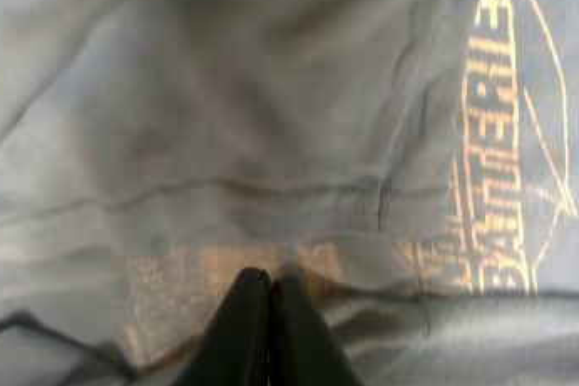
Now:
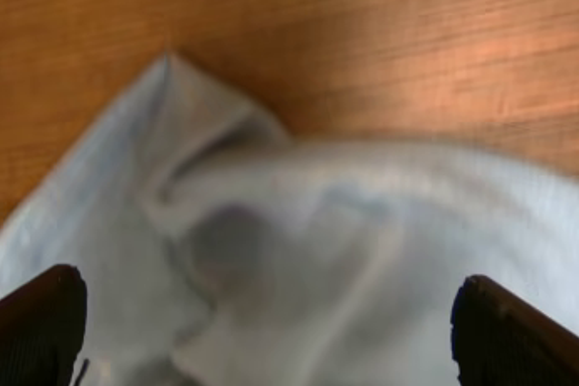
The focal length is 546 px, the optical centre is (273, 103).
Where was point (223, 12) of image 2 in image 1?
out of view
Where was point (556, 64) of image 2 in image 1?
out of view
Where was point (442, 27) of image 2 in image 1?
out of view
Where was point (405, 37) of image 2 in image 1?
out of view
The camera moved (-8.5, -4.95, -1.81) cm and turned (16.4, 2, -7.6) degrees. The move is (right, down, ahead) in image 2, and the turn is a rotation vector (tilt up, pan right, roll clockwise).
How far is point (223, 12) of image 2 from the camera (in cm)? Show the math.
In image 1: out of view, so can't triangulate
Depth ~ 17.4 cm
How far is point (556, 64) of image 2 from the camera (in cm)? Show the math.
In image 1: out of view, so can't triangulate
Depth ~ 16.1 cm
